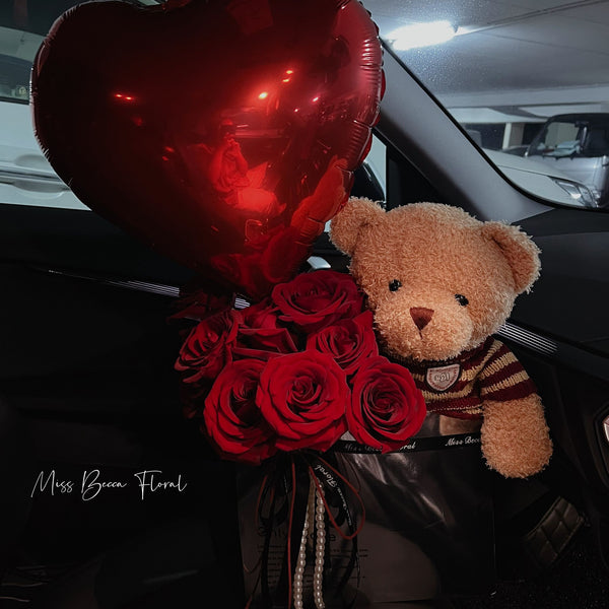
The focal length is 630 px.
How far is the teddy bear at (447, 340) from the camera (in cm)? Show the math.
Edges: (505, 223), (505, 477)
Physical size ≈ 33.4 cm
Size in the image = 477 - 223 = 254 px
Distance from the camera = focal length × physical size / size in the image = 630 × 33.4 / 254 = 82.8 cm
